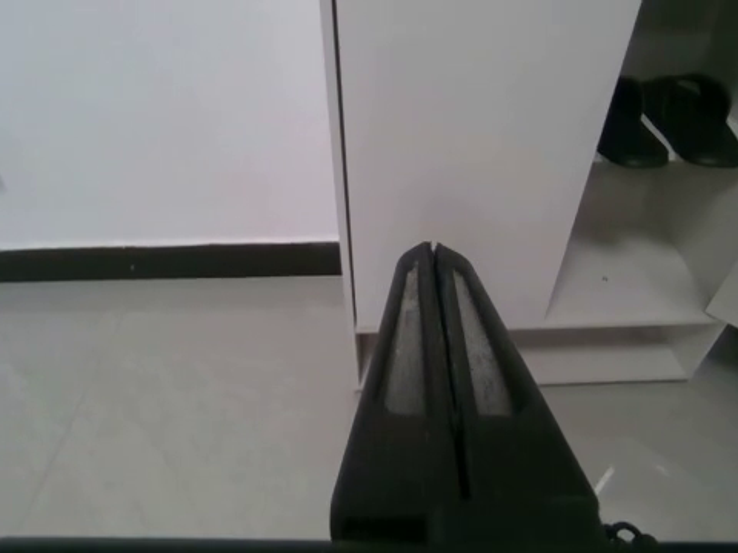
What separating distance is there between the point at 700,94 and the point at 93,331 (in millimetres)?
839

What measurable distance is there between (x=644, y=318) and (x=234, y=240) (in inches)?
22.81

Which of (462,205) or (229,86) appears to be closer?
(462,205)

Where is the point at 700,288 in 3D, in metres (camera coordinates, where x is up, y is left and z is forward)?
(-0.014, -0.404, 0.593)

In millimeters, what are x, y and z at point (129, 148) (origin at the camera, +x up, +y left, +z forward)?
(171, 319, 684)

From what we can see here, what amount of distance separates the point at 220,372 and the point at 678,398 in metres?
0.62

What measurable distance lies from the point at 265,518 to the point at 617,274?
1.684ft

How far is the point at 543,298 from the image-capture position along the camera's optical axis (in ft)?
1.81

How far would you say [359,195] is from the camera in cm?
45.7

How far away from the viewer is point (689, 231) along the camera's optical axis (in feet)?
2.03

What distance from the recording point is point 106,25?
591 mm

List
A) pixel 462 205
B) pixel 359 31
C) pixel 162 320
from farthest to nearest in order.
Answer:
1. pixel 162 320
2. pixel 462 205
3. pixel 359 31

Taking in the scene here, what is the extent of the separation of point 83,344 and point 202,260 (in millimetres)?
202

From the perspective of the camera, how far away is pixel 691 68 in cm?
60.6

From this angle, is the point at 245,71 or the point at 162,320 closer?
the point at 245,71

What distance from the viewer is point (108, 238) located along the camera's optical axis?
776 millimetres

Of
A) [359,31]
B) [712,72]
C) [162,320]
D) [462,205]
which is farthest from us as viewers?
[162,320]

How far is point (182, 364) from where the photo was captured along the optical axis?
70.3 cm

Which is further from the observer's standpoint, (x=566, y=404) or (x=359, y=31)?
(x=566, y=404)

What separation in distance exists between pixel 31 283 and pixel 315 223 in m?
0.46

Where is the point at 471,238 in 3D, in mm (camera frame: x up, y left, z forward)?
(37, -101, 495)

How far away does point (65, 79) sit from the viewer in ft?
2.06

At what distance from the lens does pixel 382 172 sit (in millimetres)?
443
